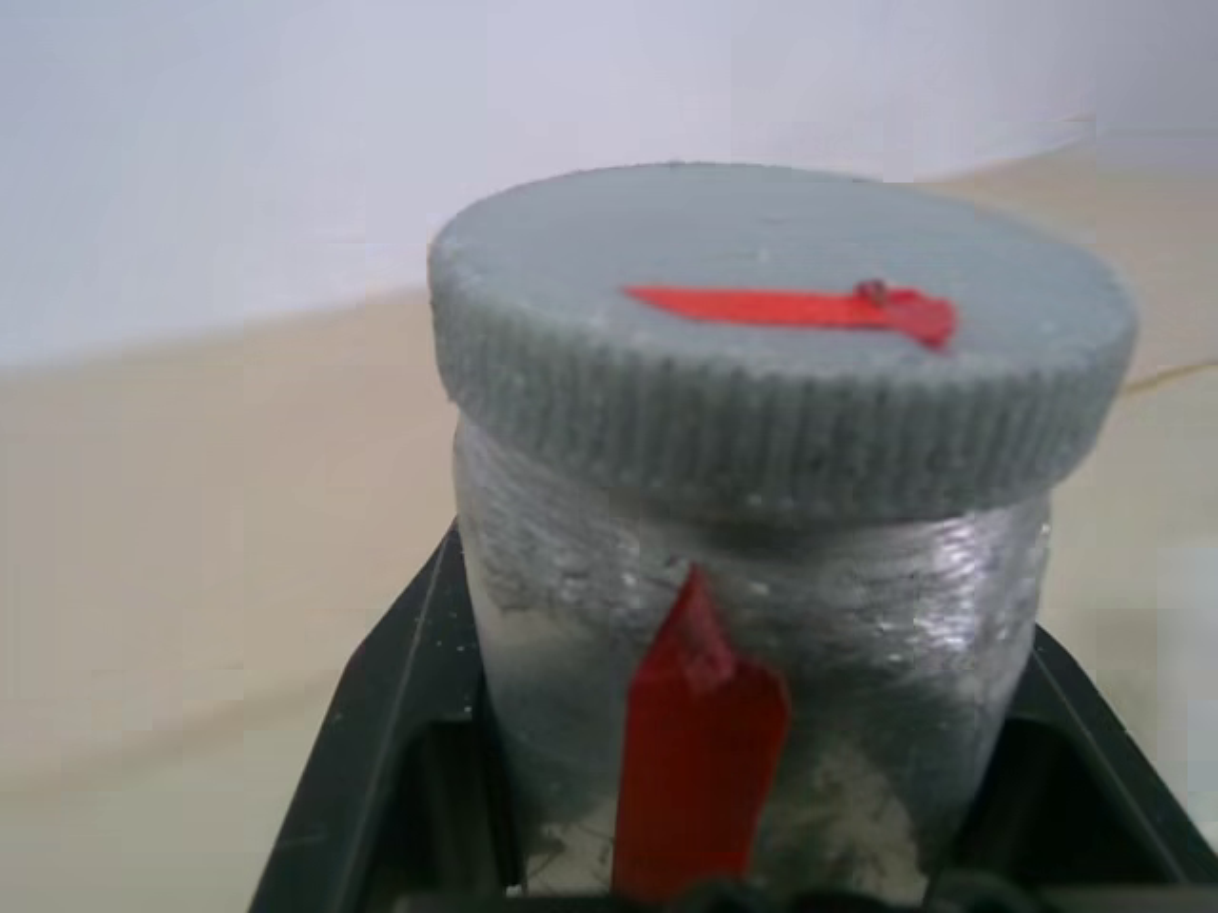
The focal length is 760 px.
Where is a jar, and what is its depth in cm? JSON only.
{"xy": [864, 428], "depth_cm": 4.9}
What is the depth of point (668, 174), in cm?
7.5
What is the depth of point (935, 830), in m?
0.062
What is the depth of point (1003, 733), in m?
0.062
